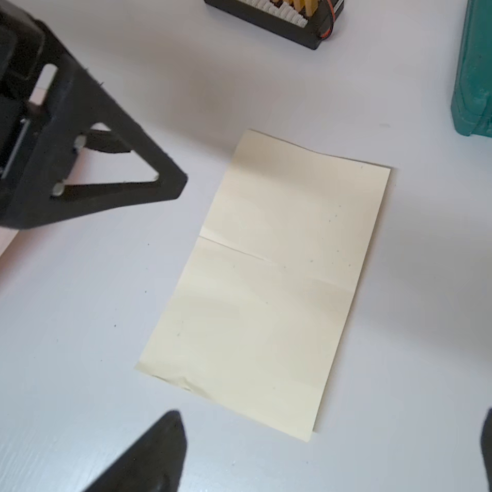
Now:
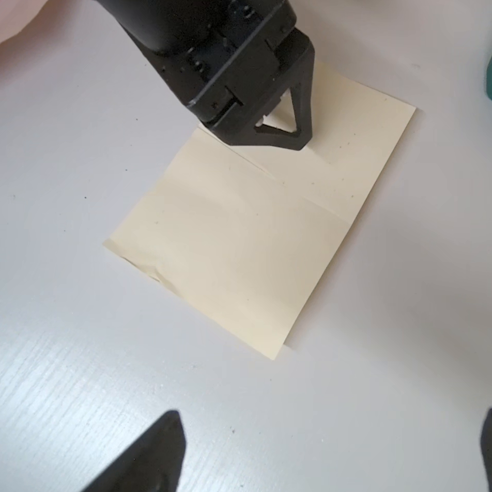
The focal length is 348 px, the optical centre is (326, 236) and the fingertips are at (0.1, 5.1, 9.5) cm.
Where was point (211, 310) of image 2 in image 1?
[240, 406]
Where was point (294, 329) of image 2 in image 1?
[321, 409]
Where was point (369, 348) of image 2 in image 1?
[396, 409]
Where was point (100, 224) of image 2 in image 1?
[128, 346]
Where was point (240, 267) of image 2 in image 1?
[259, 358]
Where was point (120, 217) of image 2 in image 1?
[145, 338]
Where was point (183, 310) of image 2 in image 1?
[214, 411]
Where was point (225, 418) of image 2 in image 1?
out of view
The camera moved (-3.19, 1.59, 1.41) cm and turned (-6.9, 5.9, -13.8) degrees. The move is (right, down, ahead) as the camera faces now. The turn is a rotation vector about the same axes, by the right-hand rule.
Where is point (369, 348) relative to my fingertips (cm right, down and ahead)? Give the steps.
Same point in image 1: (396, 409)
Lens distortion: small, but non-square pixels can throw off triangulation
Estimated depth ≈ 25.7 cm
Right of the camera ≈ 3.2 cm
Down from the camera ≈ 7.7 cm
From the fingertips = (right, down, depth) - fingertips = (3.2, 7.7, 25.7) - (0.1, 5.1, 9.5) = (3.1, 2.6, 16.2) cm
If I closed now, would that point be between the fingertips? no
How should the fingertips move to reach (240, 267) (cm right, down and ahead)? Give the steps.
Same point in image 1: (259, 358)
Lens distortion: small
With the camera's turn undone = (259, 358) rotated by (6.9, -5.9, 13.8) degrees = (202, 292)
Parallax in x = 202 - 240 = -38 px
Pixels from centre = 202 - 326 = -124 px
Depth = (focal length * move right - pixels from centre * move ahead) / parallax = (348 * (-3.19) - (-124) * 1.41) / (-38) = (-1110.12 - (-174.84)) / (-38) = -935.28 / (-38) = 24.6 cm
Right of the camera ≈ -6.1 cm
Down from the camera ≈ 2.0 cm
From the fingertips = (right, down, depth) - fingertips = (-6.1, 2.0, 24.6) - (0.1, 5.1, 9.5) = (-6.2, -3.1, 15.1) cm
If I closed now, would that point be between the fingertips? no
